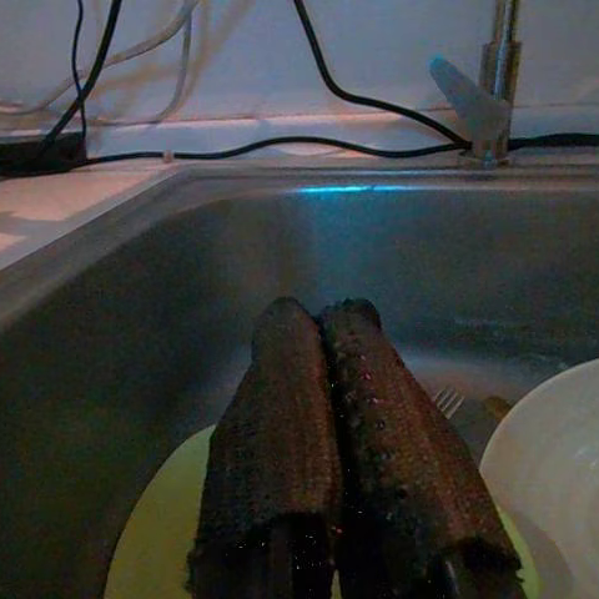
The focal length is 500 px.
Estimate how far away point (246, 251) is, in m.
0.416
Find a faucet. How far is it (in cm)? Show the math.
Position in the image: (482, 105)
Endpoints: (437, 83), (516, 83)
Span in the image = 516 - 437 = 79 px
Actual span ~ 5.7 cm
Depth = focal length * actual span / span in the image = 500 * 5.7 / 79 = 36.1 cm
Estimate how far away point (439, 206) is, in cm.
39.8
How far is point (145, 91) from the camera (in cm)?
51.8
